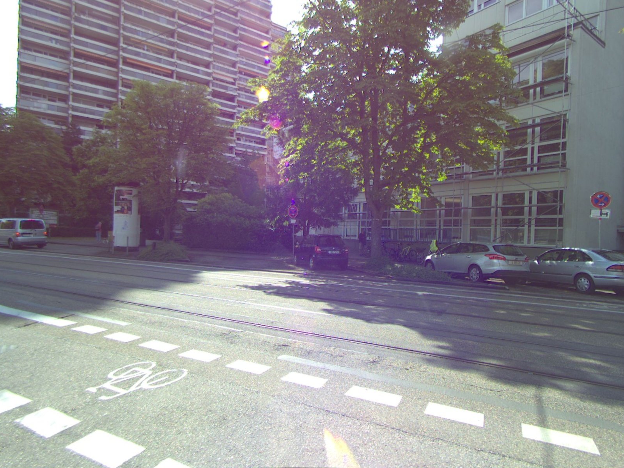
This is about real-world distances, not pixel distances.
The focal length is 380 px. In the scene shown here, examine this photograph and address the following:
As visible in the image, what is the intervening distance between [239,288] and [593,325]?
265 inches

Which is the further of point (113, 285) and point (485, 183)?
point (485, 183)

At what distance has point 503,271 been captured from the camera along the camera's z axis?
1312 centimetres

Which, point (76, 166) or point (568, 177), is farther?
point (76, 166)

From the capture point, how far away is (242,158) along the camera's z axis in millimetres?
66979

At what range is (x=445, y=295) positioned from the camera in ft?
29.7

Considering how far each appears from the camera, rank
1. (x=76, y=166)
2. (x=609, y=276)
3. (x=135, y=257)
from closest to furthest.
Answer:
(x=609, y=276) → (x=135, y=257) → (x=76, y=166)

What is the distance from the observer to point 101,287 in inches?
326

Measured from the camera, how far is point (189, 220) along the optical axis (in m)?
27.6

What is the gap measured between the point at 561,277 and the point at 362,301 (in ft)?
29.8

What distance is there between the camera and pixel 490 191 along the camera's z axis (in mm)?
22630

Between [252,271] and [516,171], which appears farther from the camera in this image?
[516,171]

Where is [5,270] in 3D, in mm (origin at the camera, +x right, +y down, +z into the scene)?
(-8969, 1011, 10929)

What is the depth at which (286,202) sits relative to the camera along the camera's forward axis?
22.3m

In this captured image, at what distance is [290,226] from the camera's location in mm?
23701

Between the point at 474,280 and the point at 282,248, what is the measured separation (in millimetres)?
13822

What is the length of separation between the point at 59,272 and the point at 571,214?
2215cm

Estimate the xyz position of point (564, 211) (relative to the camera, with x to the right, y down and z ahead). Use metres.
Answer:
(12.99, -1.10, 20.29)

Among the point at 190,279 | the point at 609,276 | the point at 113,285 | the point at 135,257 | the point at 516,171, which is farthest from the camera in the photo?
the point at 516,171

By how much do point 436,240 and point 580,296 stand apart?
13.4 metres

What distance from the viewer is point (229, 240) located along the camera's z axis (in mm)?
25836

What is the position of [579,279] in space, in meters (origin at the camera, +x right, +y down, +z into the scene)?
(8.44, 1.38, 12.41)

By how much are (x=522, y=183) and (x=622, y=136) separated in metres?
8.62
